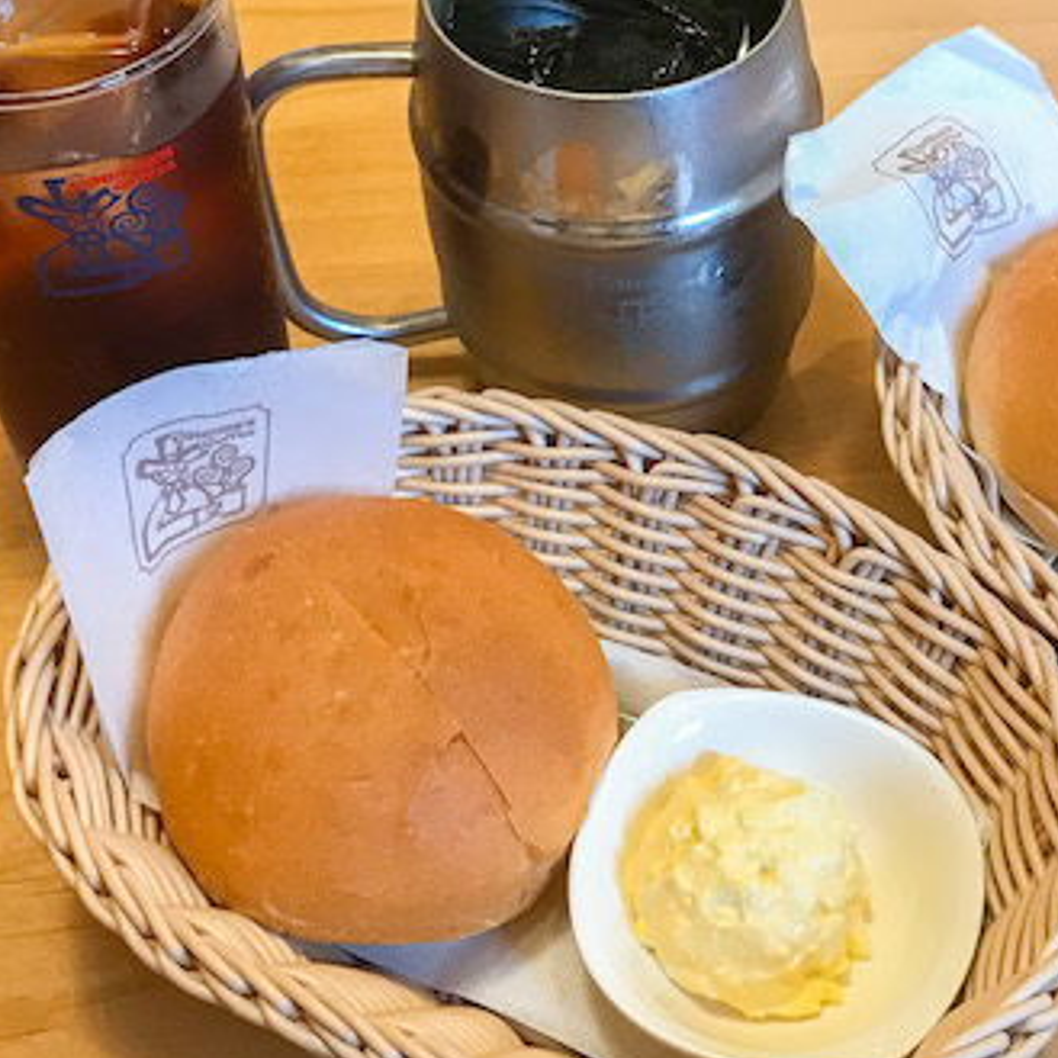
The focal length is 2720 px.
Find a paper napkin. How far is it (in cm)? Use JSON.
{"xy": [197, 490], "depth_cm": 55.9}
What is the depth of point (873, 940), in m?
0.556
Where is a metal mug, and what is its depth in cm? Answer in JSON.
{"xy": [596, 184], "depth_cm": 56.6}
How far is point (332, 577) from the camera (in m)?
0.544
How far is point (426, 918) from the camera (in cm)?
52.4
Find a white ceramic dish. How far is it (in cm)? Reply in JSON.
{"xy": [892, 860], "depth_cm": 56.6}
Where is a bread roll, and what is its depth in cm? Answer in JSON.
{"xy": [374, 721], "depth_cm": 52.5}
